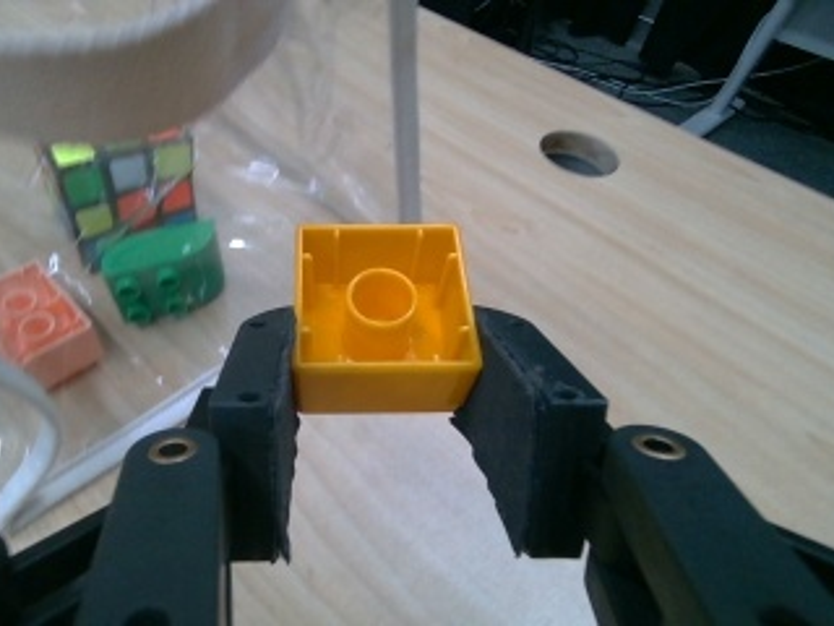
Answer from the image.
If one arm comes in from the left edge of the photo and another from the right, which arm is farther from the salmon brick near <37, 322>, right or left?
Right.
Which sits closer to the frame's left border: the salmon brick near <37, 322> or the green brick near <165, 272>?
The salmon brick.
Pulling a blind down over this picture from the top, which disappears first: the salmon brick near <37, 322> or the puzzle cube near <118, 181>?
The puzzle cube.
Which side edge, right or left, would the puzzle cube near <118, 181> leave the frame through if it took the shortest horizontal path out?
Left.
